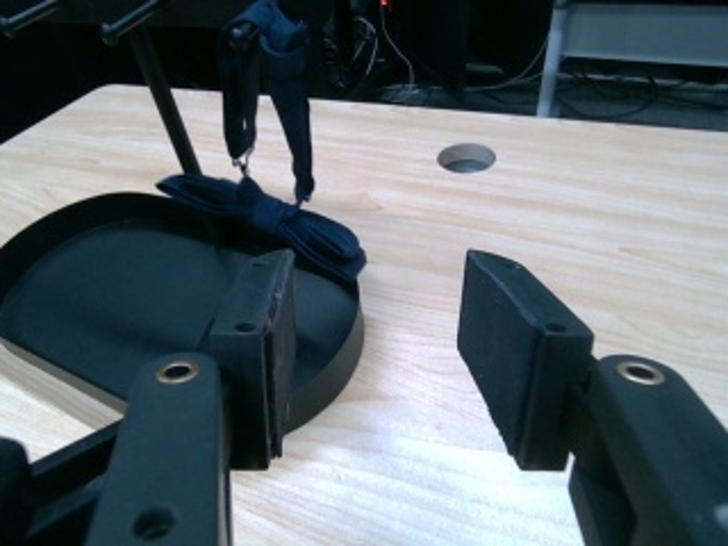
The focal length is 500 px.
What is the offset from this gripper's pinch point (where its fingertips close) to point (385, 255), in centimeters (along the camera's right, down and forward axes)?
(1.2, -1.9, 24.2)

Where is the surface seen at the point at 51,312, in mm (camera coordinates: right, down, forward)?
(-228, 29, 347)

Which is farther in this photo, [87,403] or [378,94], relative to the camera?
[378,94]

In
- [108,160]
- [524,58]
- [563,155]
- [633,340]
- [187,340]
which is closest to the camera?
[633,340]

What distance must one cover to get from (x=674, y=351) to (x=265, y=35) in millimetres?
263

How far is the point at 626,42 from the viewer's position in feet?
4.608

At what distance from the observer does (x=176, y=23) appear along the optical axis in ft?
0.797

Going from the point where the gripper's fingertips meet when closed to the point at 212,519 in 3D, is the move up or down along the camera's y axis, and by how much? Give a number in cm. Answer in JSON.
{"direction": "down", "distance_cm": 1.7}

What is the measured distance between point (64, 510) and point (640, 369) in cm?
7.8

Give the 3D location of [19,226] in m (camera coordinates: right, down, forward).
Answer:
(-0.321, -0.044, 0.441)

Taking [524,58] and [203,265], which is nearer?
[203,265]

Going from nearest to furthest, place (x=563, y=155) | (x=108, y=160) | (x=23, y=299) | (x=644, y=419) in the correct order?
(x=644, y=419) → (x=23, y=299) → (x=563, y=155) → (x=108, y=160)

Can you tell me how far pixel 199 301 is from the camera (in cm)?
33.9

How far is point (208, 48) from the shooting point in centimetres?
153.6

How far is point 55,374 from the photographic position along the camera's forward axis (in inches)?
11.68

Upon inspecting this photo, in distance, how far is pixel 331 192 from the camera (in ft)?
1.385

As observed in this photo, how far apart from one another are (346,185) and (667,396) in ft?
1.237

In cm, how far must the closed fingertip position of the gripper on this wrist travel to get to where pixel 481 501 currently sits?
16.0

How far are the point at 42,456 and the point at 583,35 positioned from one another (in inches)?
64.03

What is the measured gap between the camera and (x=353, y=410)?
26.8 cm

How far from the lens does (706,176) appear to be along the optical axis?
0.383m

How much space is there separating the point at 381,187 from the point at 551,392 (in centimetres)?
35.2

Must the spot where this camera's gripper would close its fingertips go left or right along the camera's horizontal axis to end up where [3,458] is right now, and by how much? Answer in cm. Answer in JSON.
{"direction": "left", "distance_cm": 4.5}

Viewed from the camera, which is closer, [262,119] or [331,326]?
[331,326]

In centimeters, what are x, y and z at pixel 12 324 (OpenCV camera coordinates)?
(-25.5, 3.7, 34.3)

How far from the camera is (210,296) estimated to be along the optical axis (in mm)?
340

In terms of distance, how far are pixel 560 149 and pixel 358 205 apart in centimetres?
18.2
